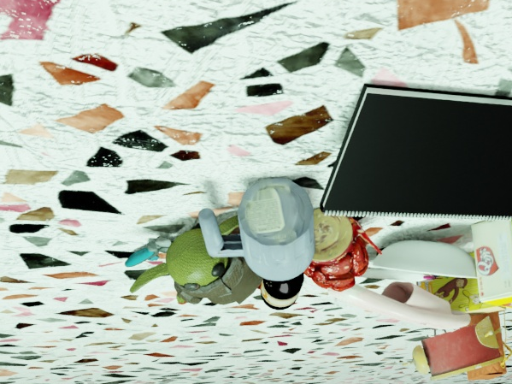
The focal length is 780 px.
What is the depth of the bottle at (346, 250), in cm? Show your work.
Endpoints: (351, 218), (332, 290)
Physical size ≈ 9.2 cm
Size in pixels = √((351 - 332)² + (290 - 218)²) = 74 px
Distance = focal length × physical size / size in pixels = 780 × 9.2 / 74 = 97.0 cm
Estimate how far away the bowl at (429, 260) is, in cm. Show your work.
Endpoints: (369, 264), (474, 262)
Physical size ≈ 14.3 cm
Size in pixels = √((474 - 369)² + (264 - 262)²) = 105 px
Distance = focal length × physical size / size in pixels = 780 × 14.3 / 105 = 106.2 cm
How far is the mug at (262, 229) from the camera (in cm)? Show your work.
Endpoints: (200, 229), (313, 229)
Physical size ≈ 12.3 cm
Size in pixels = 313 - 200 = 113 px
Distance = focal length × physical size / size in pixels = 780 × 12.3 / 113 = 84.9 cm
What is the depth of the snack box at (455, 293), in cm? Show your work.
Endpoints: (418, 284), (502, 308)
Physical size ≈ 13.5 cm
Size in pixels = √((502 - 418)² + (308 - 284)²) = 87 px
Distance = focal length × physical size / size in pixels = 780 × 13.5 / 87 = 121.0 cm
